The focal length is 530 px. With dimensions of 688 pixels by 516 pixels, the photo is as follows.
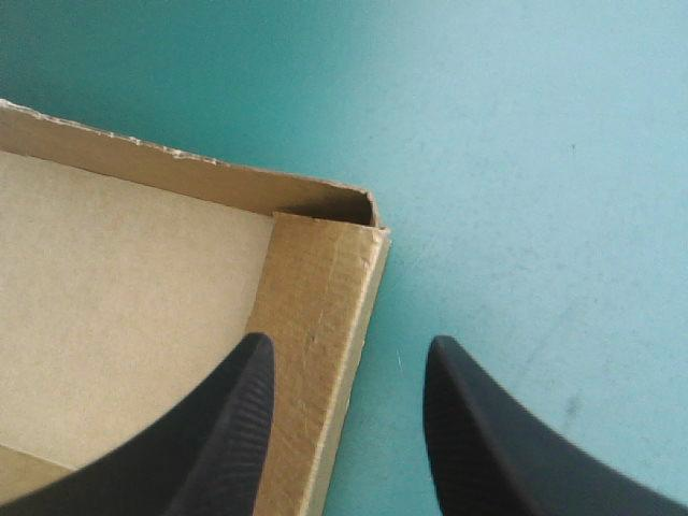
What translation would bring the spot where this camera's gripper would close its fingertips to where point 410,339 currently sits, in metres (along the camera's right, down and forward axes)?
(0.037, 0.028, 0.181)

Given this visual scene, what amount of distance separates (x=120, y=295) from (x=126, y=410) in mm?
67

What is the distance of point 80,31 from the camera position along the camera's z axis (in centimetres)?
35.2

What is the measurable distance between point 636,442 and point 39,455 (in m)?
0.334

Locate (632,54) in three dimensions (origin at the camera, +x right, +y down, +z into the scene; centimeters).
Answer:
(16.6, -10.2, 30.7)

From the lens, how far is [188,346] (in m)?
0.313

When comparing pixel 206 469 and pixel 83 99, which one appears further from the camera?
pixel 83 99

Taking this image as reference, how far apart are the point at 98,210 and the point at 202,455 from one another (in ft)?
0.956

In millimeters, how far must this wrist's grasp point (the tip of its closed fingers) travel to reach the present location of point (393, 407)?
192

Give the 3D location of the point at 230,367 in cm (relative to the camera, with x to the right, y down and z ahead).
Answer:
(-2.1, 2.5, 10.1)

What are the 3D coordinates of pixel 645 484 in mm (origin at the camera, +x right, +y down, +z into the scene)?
(158, 132, 280)

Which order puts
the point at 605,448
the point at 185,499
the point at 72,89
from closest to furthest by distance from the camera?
the point at 185,499 → the point at 605,448 → the point at 72,89

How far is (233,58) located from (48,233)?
157mm

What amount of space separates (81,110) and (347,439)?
0.263 meters

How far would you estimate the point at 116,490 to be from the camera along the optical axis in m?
0.063

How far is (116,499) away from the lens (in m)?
0.060

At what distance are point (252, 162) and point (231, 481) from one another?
26.0 cm

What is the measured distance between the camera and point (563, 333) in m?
0.294

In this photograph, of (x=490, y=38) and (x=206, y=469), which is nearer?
(x=206, y=469)

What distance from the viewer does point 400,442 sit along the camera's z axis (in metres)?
0.297

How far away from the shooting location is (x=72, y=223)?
32.8 centimetres

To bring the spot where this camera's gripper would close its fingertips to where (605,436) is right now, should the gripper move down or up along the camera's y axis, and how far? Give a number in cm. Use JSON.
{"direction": "down", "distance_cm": 7.6}

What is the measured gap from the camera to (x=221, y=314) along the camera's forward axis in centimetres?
31.3

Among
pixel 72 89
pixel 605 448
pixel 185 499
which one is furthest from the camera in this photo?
pixel 72 89

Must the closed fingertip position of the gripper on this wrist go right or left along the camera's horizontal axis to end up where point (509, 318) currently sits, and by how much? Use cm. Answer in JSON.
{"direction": "right", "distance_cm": 9.2}

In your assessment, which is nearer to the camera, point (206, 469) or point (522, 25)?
point (206, 469)

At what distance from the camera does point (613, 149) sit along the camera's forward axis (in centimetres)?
30.2
